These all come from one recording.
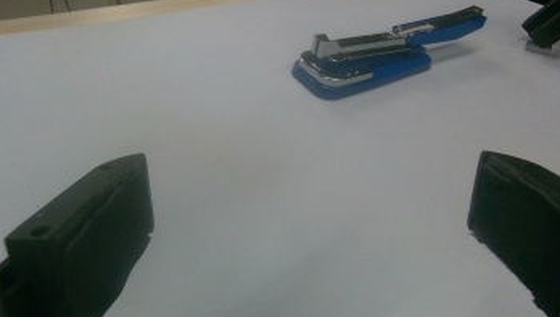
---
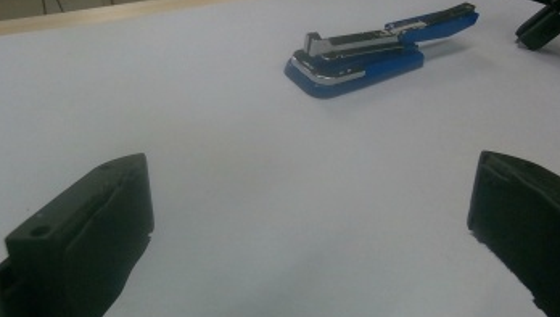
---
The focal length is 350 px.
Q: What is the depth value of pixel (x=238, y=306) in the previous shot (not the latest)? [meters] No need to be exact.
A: 0.16
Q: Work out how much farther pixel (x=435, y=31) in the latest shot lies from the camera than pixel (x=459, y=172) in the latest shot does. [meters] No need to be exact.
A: 0.10
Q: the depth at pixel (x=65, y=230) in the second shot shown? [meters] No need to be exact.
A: 0.06
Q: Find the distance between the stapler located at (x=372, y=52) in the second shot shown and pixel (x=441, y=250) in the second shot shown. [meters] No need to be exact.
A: 0.18
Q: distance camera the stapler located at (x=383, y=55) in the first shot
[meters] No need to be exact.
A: 0.30
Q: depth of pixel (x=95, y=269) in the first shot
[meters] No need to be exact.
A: 0.07
